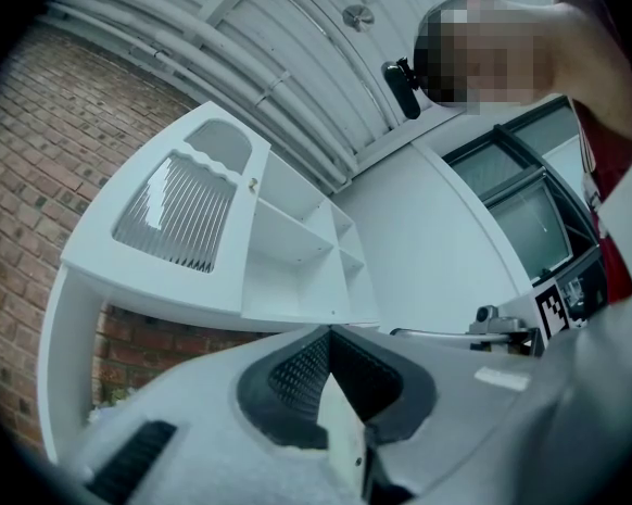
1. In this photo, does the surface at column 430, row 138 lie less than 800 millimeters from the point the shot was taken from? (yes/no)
No.
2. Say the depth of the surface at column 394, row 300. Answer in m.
I'd estimate 1.003 meters.
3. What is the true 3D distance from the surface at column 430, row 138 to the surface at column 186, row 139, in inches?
roughly 74.2 inches
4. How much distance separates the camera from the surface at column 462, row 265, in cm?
Roughly 79.0 centimeters.
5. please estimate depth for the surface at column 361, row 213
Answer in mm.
I'd estimate 1453 millimeters.
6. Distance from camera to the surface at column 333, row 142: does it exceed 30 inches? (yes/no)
Yes.
